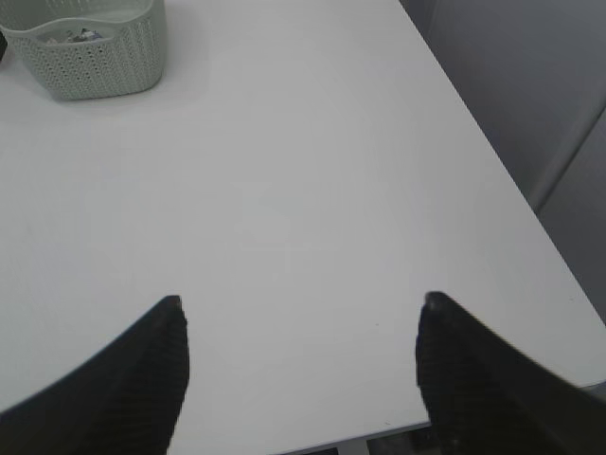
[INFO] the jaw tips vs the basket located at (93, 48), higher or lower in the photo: lower
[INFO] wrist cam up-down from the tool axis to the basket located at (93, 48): 3 cm up
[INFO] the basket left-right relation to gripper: left
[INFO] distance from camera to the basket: 45 cm
